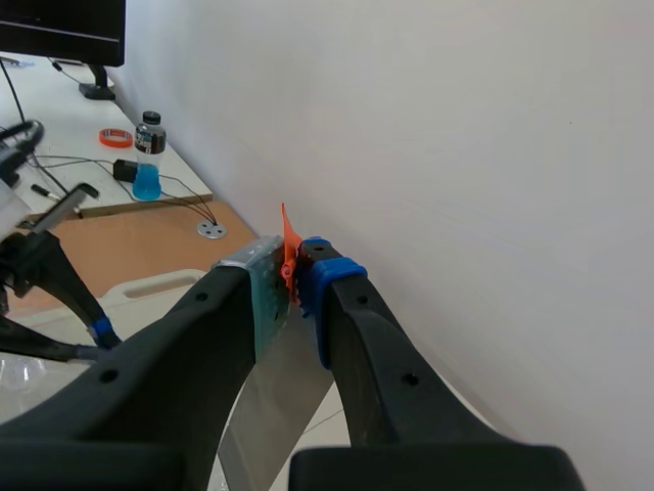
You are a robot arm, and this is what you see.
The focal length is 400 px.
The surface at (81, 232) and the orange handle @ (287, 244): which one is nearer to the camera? The nearer to the camera, of the surface at (81, 232) and the orange handle @ (287, 244), is the orange handle @ (287, 244).
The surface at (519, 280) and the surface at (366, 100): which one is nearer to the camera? The nearer to the camera, of the surface at (519, 280) and the surface at (366, 100), is the surface at (519, 280).
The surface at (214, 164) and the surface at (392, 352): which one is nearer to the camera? The nearer to the camera, of the surface at (214, 164) and the surface at (392, 352), is the surface at (392, 352).
